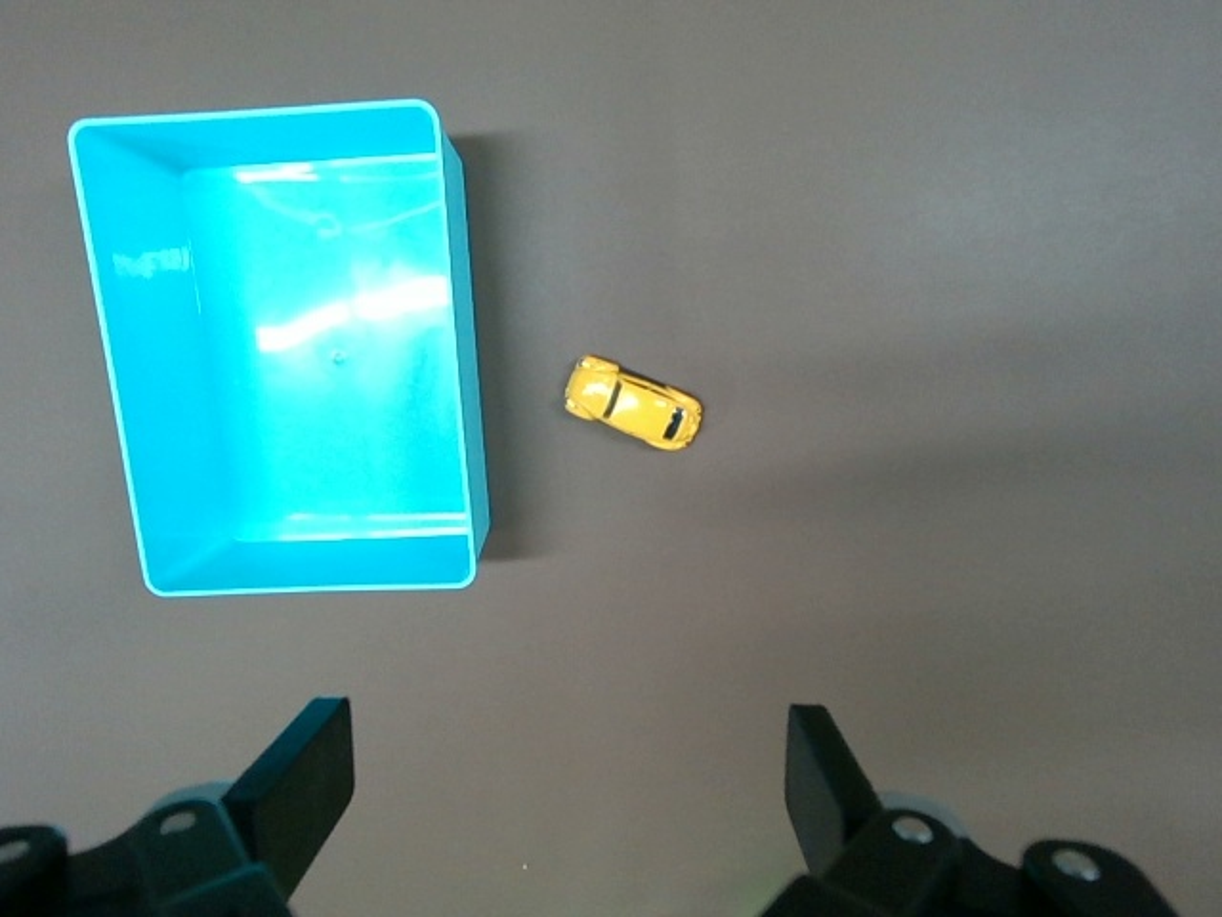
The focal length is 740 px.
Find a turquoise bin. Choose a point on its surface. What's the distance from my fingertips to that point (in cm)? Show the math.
Where the fingertips would meet: at (570, 746), depth ≈ 16.4 cm
Turquoise bin: at (277, 249), depth ≈ 57.1 cm
Forward = object depth − fingertip depth = 57.1 − 16.4 = 40.7 cm
Right of the fingertips ≈ -25.3 cm
Down from the fingertips ≈ -23.1 cm
Total distance = √(forward² + right² + down²) = √(40.7² + (-25.3)² + (-23.1)²) = 53.2 cm
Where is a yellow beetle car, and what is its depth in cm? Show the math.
Pixel: (608, 392)
Opposite edges: (569, 379), (697, 429)
Size in pixels = √((697 − 569)² + (429 − 379)²) = 137 px
Physical size ≈ 10.6 cm
Distance = focal length × physical size / size in pixels = 740 × 10.6 / 137 = 57.3 cm
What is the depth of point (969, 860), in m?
0.103
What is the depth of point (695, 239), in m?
0.564
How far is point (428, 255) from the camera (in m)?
0.571
